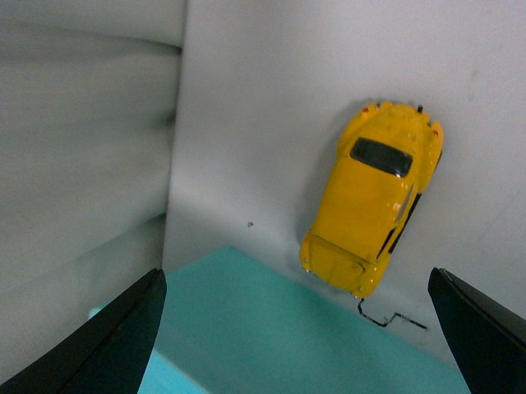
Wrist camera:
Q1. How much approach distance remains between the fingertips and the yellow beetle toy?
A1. ~4.8 centimeters

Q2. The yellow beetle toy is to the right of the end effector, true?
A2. yes

